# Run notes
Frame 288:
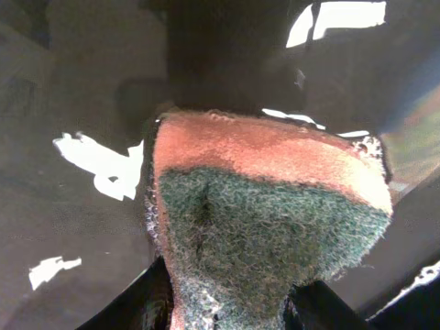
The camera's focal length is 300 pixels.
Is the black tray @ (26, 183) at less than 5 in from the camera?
Yes.
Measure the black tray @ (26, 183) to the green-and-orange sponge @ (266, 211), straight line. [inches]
2.6
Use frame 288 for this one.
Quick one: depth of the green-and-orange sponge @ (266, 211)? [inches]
2.4
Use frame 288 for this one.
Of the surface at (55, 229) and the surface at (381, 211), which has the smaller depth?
surface at (381, 211)
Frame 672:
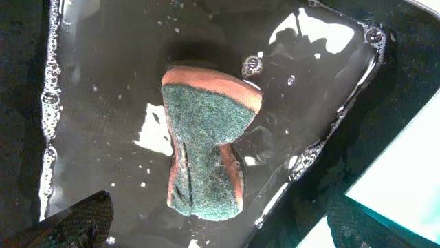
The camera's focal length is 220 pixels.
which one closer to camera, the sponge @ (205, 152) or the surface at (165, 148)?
sponge @ (205, 152)
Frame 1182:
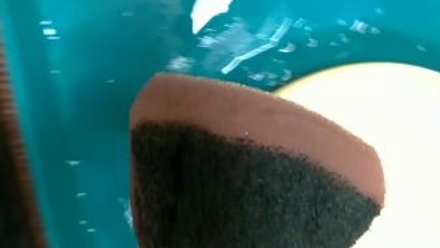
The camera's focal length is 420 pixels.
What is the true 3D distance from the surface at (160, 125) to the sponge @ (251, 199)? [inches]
1.0
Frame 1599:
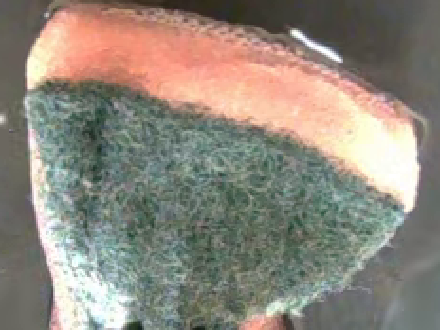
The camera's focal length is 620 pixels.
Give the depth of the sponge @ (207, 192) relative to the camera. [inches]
3.4
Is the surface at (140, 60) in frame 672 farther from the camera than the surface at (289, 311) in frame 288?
Yes.
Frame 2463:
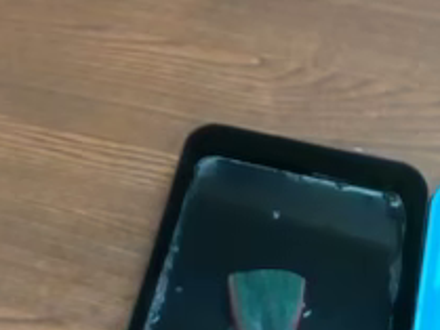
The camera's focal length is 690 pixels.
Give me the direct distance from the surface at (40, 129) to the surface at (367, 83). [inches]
11.2
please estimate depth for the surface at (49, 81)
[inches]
23.7
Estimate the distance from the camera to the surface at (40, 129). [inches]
22.6
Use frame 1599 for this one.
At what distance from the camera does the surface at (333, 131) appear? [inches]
3.3
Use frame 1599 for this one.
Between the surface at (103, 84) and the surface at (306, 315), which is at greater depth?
surface at (306, 315)
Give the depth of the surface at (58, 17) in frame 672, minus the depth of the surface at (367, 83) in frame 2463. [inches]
-19.5
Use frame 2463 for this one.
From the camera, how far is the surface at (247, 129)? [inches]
20.7
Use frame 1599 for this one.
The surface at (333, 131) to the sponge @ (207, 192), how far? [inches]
0.7
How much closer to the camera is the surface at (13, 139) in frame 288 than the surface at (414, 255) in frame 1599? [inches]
1.4
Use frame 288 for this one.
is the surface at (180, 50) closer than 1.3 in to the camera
No.
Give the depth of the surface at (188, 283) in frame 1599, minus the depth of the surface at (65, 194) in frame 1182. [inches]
-4.2
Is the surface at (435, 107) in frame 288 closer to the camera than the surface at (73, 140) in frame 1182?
Yes.
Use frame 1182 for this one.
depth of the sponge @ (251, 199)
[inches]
3.5
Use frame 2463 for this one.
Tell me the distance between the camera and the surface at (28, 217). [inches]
20.7
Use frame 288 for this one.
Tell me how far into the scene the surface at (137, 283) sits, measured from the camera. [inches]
2.9
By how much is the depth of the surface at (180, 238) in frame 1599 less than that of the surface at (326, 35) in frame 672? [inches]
1.1
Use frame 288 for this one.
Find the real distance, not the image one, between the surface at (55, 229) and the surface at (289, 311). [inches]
2.8
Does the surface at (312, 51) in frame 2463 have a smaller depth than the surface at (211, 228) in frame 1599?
No.
